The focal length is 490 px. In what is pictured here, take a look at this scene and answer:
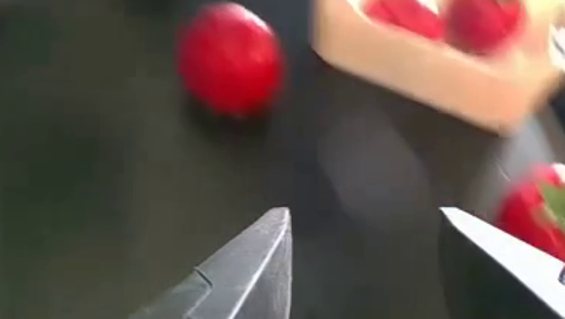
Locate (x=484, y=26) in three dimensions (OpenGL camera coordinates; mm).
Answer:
(162, 107, -378)

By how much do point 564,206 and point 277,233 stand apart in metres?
0.234

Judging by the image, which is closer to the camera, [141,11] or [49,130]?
[49,130]

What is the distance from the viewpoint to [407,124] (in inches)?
14.49

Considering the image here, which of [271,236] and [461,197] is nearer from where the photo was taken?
[271,236]

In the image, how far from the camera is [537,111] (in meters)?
0.398

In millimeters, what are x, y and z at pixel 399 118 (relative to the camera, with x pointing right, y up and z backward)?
(91, 31, -372)

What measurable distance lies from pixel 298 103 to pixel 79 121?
150 millimetres

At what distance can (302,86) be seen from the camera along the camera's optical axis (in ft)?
1.242

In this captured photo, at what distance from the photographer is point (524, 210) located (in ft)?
0.876

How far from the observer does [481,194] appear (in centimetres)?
33.7

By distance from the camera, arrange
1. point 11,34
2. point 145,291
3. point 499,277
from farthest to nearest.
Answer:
point 11,34, point 145,291, point 499,277

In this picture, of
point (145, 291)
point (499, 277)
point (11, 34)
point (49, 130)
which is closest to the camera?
point (499, 277)

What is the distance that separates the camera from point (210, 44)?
12.23 inches

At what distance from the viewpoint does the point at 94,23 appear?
0.392 m

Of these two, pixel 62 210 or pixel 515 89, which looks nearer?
pixel 62 210

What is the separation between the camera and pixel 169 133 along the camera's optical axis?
336 mm

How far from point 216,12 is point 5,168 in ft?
0.519

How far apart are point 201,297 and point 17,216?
25.9cm

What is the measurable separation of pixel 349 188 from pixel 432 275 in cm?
7.7

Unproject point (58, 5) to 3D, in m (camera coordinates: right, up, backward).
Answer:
(-0.177, 0.122, -0.400)

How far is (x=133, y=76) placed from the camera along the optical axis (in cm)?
36.3

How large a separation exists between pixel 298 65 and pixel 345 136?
0.254 ft
